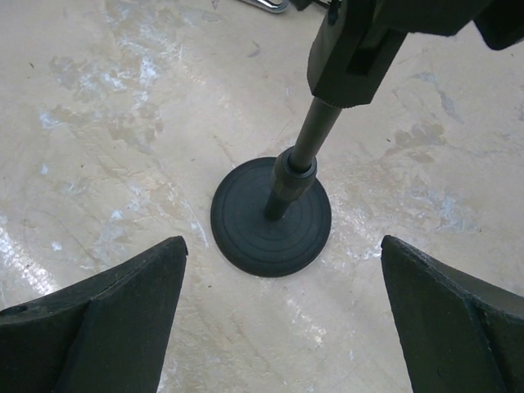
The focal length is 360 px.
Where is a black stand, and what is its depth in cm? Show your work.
Location: (251, 210)
Edges: (222, 181), (324, 190)
Span in pixels = sqrt((324 - 222)^2 + (190 - 181)^2) = 102 px
Physical span: about 9.4 cm
Distance from the camera = focal length * physical span / span in pixels = 360 * 9.4 / 102 = 33.2 cm
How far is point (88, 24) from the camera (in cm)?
35.0
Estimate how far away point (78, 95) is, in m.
0.332
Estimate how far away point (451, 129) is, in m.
0.381
